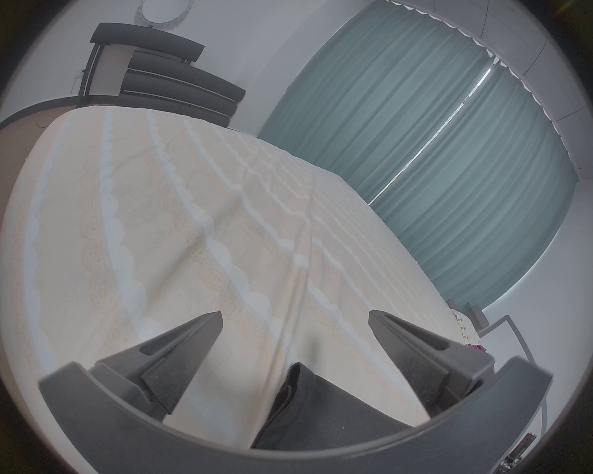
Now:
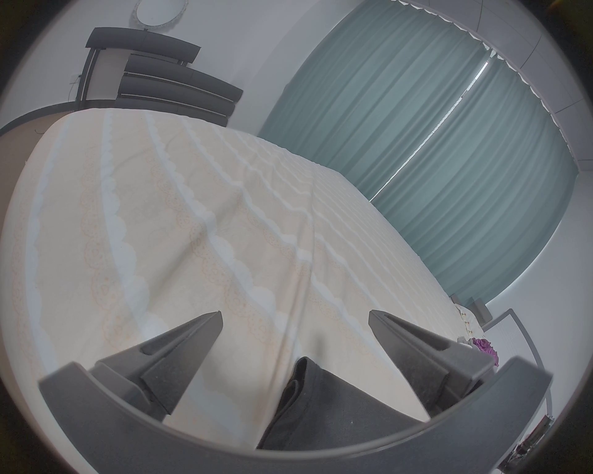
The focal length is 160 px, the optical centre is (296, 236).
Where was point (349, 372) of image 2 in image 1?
[342, 377]
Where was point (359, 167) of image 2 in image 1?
[360, 172]
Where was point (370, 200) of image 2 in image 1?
[369, 204]
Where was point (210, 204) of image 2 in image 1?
[208, 208]
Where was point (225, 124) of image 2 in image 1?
[226, 125]
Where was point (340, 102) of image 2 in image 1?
[342, 105]
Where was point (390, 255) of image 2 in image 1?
[387, 260]
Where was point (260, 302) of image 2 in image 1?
[256, 308]
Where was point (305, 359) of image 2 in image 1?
[298, 365]
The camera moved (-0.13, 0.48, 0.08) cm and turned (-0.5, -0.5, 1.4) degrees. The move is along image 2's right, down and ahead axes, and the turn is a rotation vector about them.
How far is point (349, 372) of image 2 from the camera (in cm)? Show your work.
Match in image 1: (342, 377)
Lens distortion: too large to triangulate
Depth ≈ 11.8 cm
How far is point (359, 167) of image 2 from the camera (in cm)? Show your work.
Match in image 1: (360, 172)
Lens distortion: too large to triangulate
Depth ≈ 135.5 cm
